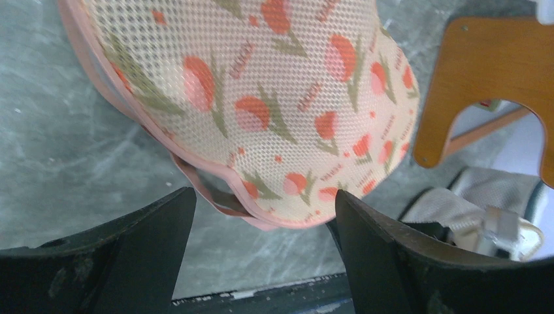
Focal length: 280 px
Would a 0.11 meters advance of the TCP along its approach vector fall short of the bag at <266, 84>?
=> No.
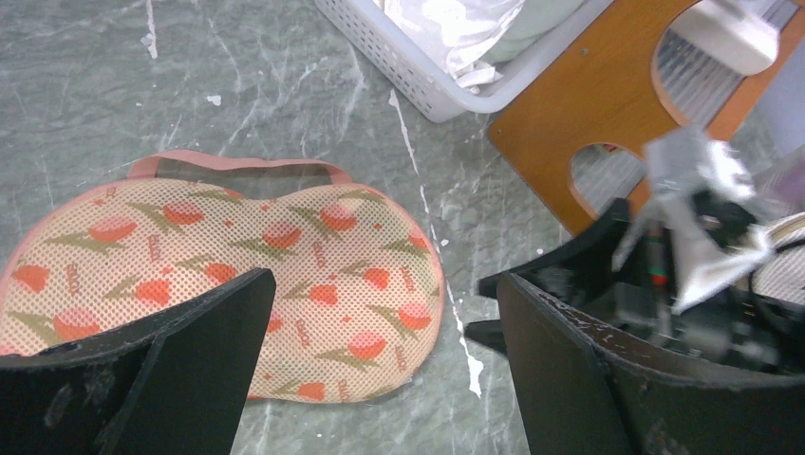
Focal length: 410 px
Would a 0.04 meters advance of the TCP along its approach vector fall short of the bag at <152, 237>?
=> Yes.
